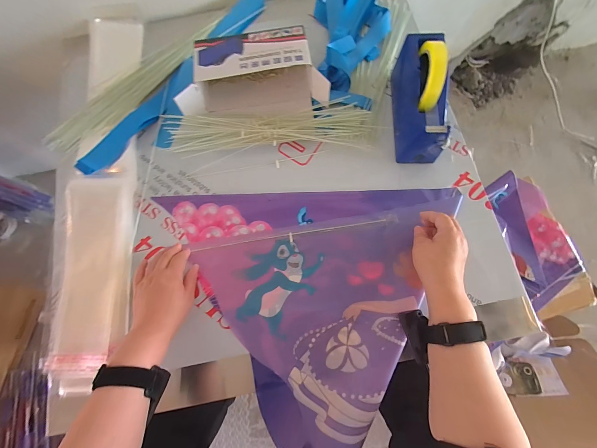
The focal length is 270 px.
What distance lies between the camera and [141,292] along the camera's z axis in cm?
39.1

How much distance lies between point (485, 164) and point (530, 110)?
251mm

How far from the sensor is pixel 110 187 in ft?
1.604

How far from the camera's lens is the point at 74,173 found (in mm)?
500

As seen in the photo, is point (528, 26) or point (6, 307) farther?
point (528, 26)

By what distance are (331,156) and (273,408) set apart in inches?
17.31

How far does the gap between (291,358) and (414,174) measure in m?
0.386

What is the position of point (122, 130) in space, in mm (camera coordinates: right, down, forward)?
(-346, -185, 529)

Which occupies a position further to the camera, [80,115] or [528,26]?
[528,26]

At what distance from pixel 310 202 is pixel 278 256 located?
115 millimetres

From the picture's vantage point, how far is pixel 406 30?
57.8 centimetres

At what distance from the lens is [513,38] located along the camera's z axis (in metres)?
0.931

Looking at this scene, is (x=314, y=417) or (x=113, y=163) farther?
(x=113, y=163)

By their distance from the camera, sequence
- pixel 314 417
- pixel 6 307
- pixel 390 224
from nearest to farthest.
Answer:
pixel 314 417 < pixel 390 224 < pixel 6 307

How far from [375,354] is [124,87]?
0.696m

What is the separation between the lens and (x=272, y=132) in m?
0.506

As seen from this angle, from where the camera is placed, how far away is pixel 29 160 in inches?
38.95

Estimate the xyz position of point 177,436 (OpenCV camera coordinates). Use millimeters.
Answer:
(-184, 323, 410)

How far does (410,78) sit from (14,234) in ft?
4.510

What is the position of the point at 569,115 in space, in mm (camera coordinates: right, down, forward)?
(966, -385, 958)

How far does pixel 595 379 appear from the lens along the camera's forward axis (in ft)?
2.356

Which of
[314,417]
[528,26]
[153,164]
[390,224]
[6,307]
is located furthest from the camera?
[528,26]

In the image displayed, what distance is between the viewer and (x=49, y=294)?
460 mm
